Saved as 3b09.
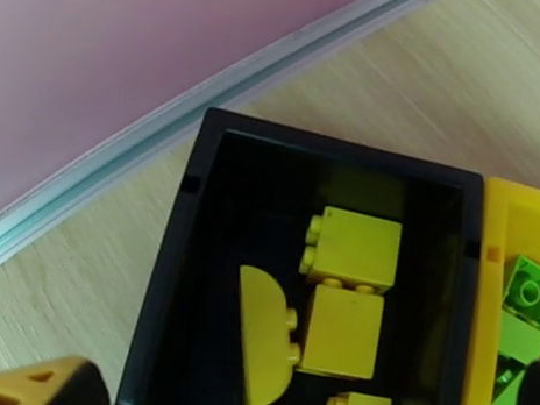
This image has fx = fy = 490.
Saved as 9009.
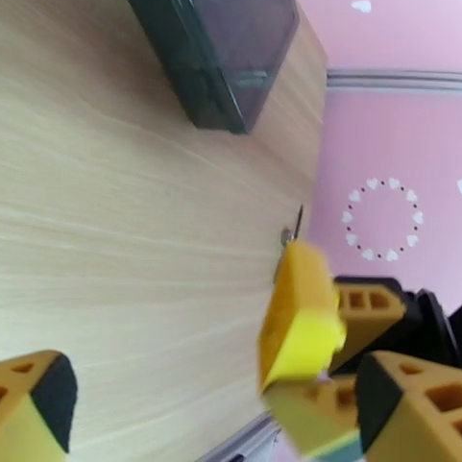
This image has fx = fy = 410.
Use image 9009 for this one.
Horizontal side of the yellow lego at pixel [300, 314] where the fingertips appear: left
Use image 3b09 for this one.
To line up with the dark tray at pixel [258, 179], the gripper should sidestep left.
